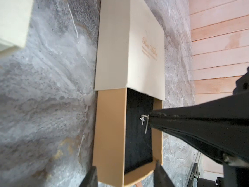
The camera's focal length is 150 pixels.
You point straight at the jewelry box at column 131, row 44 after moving zero centimetres right and six centimetres up.
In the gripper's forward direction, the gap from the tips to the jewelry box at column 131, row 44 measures six centimetres.
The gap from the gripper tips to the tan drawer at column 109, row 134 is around three centimetres.
